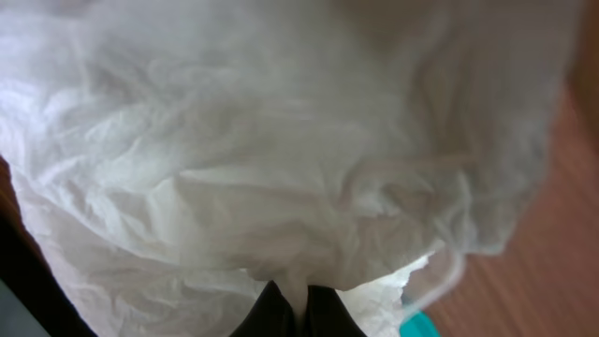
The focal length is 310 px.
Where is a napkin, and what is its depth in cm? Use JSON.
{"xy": [280, 160], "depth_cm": 24.9}
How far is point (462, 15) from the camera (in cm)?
28.4
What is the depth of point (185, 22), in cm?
23.3
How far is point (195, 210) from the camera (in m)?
0.223
